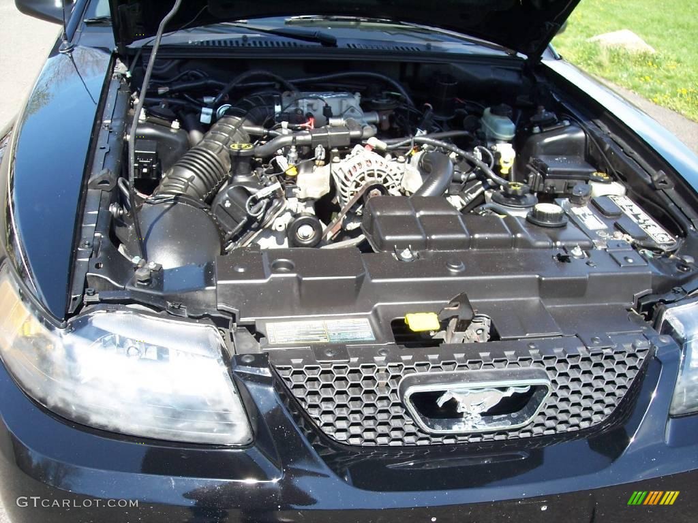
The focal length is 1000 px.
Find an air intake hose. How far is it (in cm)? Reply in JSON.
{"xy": [205, 163], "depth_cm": 245.9}
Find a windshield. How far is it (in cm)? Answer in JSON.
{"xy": [333, 35], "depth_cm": 296.2}
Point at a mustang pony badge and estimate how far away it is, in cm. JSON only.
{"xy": [477, 402], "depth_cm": 191.4}
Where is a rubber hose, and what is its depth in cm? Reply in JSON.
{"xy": [457, 151], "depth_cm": 255.8}
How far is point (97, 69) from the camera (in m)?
2.551
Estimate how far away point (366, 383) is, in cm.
189.1
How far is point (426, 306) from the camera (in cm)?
201.3
